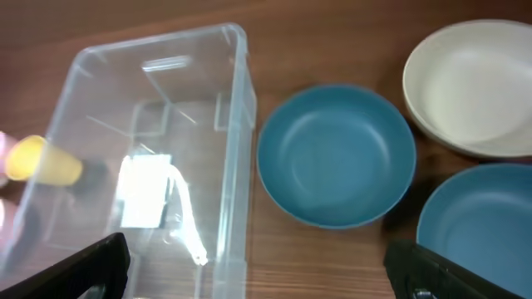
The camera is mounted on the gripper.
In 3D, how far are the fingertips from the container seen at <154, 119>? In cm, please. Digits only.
45.0
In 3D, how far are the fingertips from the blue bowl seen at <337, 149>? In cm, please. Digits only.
31.8
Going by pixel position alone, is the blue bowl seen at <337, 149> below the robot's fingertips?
no
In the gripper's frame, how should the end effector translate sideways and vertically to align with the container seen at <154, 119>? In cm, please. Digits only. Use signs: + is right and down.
[-20.1, 8.3]
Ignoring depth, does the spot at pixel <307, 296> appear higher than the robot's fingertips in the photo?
no
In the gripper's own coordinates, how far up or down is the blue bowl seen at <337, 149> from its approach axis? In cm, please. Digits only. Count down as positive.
9.3
